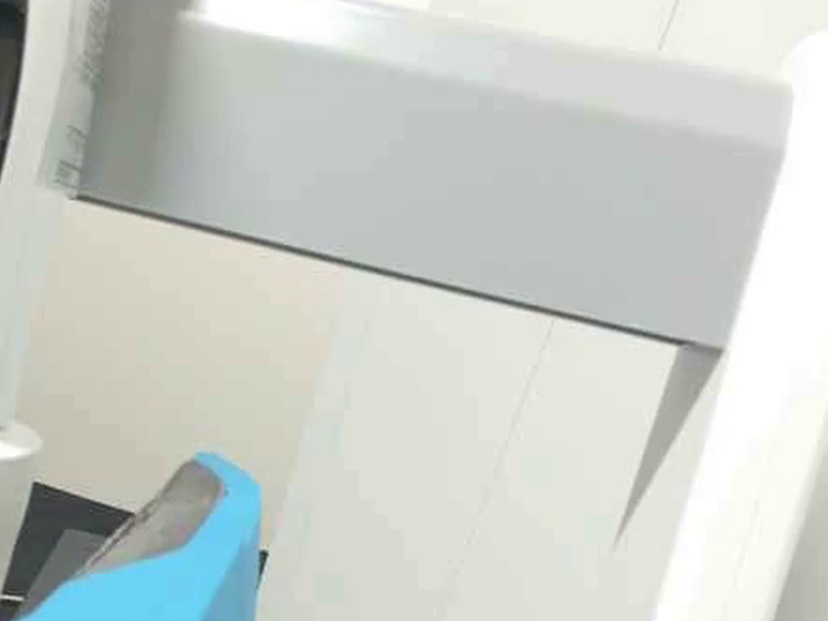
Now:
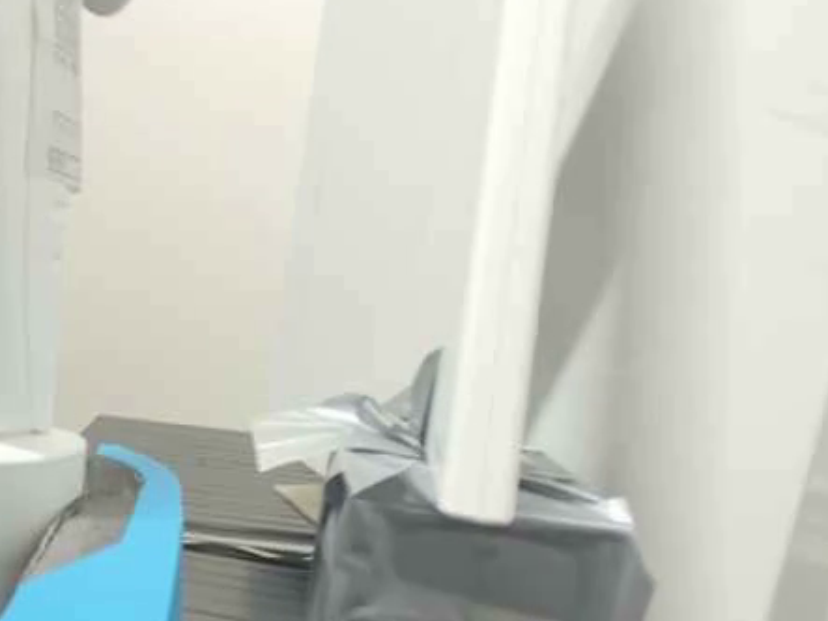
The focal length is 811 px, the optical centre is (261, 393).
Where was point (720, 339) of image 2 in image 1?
out of view
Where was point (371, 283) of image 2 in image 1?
[384, 610]
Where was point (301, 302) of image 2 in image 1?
[304, 548]
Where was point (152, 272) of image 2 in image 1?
[164, 307]
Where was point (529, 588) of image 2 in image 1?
out of view
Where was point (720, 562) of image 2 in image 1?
out of view
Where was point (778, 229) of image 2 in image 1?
out of view
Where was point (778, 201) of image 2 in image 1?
out of view
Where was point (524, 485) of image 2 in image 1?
out of view
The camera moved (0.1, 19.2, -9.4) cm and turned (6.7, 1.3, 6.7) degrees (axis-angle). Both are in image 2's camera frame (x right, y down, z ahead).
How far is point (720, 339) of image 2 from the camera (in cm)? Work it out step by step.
Match in image 1: out of view, so can't triangulate
Depth by eye ≈ 27.3 cm
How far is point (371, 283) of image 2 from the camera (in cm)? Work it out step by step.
Match in image 1: (384, 610)
Lens distortion: small
With the camera's turn undone = (384, 610) rotated by (-6.7, -1.3, -6.7) degrees = (401, 699)
Parallax in y = 699 − 283 = 416 px
Pixels from centre = 699 − 393 = 306 px
Depth = (focal length × move down − pixels from centre × move ahead) ÷ parallax = (811 × 19.2 − 306 × (-9.4)) ÷ 416 = (15571.2 − (-2876.4)) ÷ 416 = 18447.6 ÷ 416 = 44.3 cm
